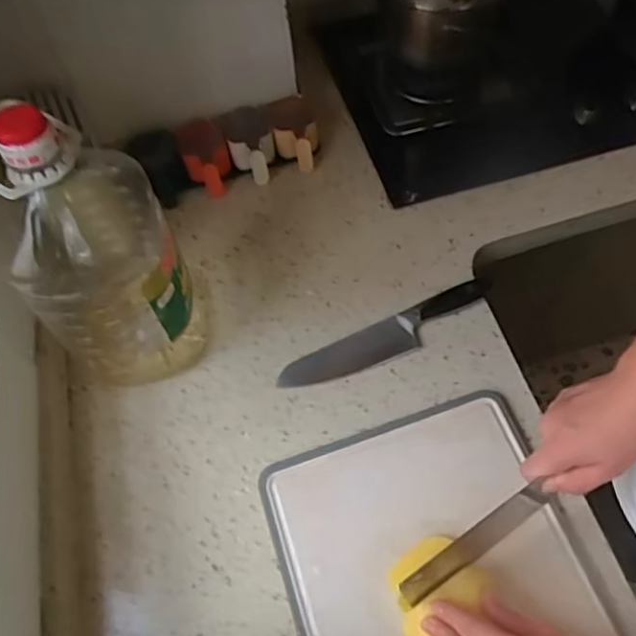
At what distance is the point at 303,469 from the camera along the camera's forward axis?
678 millimetres

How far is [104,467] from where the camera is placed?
2.299ft

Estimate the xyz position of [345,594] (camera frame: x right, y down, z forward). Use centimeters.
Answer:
(2.8, 27.0, 61.6)

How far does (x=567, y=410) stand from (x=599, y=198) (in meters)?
0.437

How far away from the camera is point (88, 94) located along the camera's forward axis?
84.2 centimetres

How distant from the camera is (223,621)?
0.620 m

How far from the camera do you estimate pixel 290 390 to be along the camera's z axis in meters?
0.730

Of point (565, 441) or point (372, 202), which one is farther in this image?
point (372, 202)

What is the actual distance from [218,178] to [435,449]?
475 millimetres

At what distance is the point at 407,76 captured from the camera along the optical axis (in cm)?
88.1

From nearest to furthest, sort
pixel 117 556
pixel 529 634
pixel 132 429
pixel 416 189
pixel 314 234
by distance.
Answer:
pixel 529 634 < pixel 117 556 < pixel 132 429 < pixel 314 234 < pixel 416 189

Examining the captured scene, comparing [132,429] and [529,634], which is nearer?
[529,634]

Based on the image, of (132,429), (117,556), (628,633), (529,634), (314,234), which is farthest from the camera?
(314,234)

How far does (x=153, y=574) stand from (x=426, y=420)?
327 millimetres

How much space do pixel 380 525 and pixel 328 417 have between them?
0.429 ft

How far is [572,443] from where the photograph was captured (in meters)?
0.515

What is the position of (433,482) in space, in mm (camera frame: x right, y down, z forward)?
(125, 176, 664)

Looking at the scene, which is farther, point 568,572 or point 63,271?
point 568,572

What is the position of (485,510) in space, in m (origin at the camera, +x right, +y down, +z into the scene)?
(0.173, 0.197, 0.636)

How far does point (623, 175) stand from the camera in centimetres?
83.9

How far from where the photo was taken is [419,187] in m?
1.105

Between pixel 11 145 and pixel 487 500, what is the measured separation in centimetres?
55.2

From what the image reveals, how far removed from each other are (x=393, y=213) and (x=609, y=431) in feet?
1.467
